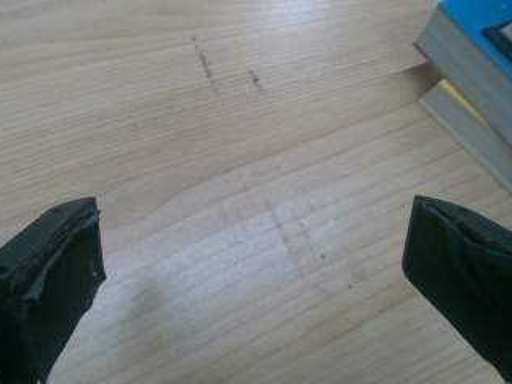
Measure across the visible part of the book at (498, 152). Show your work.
Actual size ≈ 1.3 cm
Edge pixels: (485, 166), (507, 144)
Apparent size = √((507 − 485)² + (166 − 144)²) = 31 px
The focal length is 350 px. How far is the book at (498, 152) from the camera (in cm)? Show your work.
Distance = focal length × actual size ÷ apparent size = 350 × 1.3 ÷ 31 = 14.7 cm
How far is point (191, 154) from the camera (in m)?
0.154
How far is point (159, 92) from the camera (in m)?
0.168
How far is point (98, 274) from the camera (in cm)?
9.3
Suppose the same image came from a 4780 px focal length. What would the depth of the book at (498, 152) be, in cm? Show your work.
Distance = focal length × actual size ÷ apparent size = 4780 × 1.3 ÷ 31 = 200.5 cm
